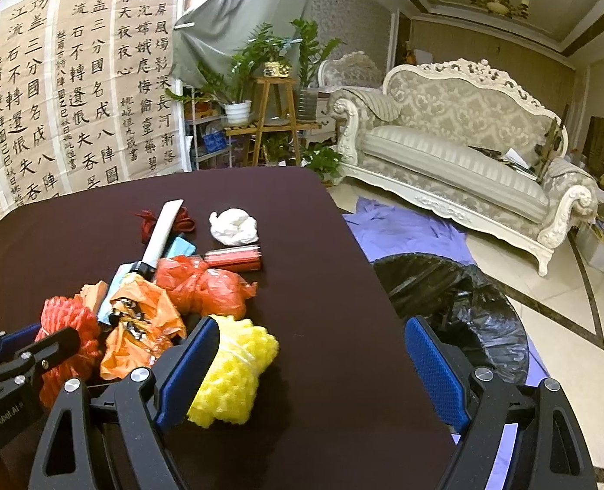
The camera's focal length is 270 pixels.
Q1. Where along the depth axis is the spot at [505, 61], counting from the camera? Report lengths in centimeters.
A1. Approximately 286.3 centimeters

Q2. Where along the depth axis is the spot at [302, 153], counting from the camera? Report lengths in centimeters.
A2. Approximately 162.6 centimeters

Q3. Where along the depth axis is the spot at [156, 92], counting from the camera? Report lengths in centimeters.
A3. Approximately 95.3 centimeters

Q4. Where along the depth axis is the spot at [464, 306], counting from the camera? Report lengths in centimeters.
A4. Approximately 35.9 centimeters

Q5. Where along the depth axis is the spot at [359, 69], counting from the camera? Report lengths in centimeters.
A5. Approximately 303.0 centimeters

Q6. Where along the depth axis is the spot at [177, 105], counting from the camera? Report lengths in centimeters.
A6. Approximately 108.0 centimeters

